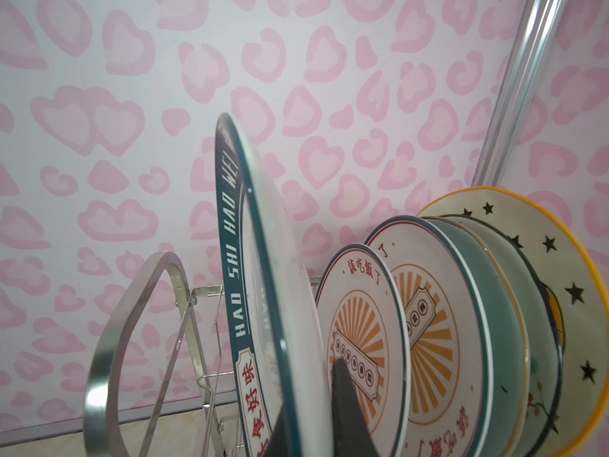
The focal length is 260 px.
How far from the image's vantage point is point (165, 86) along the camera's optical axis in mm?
339

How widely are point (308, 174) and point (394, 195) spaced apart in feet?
0.522

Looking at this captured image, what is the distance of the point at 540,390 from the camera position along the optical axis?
5.60 inches

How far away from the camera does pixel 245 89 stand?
35.3 cm

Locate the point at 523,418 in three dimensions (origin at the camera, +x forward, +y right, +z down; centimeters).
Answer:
(13.3, 12.1, 9.8)

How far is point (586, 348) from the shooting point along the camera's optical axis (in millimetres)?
149

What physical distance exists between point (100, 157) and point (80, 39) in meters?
0.126

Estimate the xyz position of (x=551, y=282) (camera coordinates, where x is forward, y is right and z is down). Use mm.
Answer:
(175, 179, 36)

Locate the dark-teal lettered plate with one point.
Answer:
(231, 237)

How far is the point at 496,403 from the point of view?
0.137m

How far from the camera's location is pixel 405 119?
1.297ft

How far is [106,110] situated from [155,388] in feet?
1.597

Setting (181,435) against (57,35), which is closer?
(57,35)

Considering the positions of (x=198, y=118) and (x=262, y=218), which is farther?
(x=198, y=118)

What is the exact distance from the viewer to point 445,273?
0.609 feet

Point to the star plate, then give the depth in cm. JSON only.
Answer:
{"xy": [571, 277], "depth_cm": 16.0}

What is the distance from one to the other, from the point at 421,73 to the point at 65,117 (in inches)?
18.95

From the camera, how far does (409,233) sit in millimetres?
227
